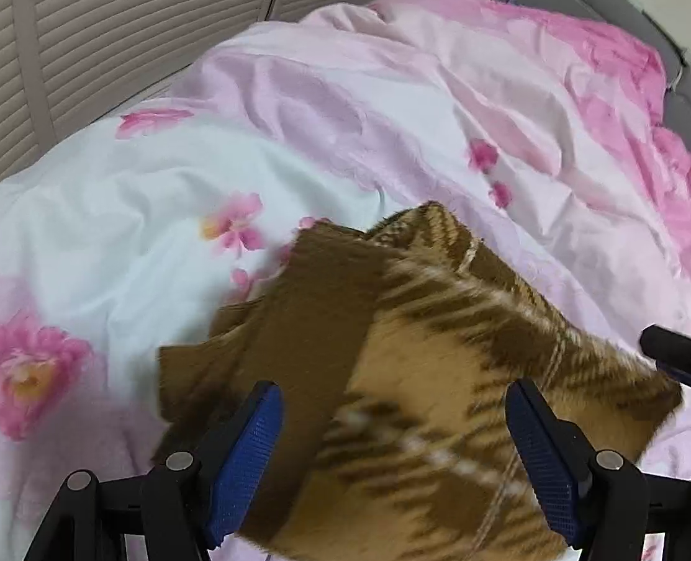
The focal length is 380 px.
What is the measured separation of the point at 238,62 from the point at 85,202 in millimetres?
233

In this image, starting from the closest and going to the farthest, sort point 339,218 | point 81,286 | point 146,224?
point 81,286
point 146,224
point 339,218

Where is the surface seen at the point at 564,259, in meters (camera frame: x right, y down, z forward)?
(0.262, -0.026, 0.405)

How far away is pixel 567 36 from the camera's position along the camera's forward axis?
671 millimetres

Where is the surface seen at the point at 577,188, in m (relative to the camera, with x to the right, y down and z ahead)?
(0.303, -0.125, 0.426)

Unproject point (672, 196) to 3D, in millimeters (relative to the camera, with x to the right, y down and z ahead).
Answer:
(701, -192, 590)

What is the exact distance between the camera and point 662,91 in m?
0.75

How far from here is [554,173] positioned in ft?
1.42

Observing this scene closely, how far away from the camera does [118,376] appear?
0.22 meters

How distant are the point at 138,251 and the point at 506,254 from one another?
0.35 meters

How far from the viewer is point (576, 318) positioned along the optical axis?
0.38m

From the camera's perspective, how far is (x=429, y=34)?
45.9cm

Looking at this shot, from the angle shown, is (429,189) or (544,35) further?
(544,35)

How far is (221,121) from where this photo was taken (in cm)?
30.0

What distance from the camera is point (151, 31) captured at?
78.1cm

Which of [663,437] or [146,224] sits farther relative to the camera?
[663,437]

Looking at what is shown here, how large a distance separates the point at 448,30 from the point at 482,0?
385 millimetres

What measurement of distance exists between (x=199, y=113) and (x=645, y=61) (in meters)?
1.25

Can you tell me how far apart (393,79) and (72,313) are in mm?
396

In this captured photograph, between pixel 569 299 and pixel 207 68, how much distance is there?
487 mm

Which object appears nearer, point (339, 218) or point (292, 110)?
point (339, 218)

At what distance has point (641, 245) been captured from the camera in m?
0.39

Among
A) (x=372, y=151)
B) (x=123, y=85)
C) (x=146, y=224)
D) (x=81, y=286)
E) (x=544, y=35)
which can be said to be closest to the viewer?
(x=81, y=286)
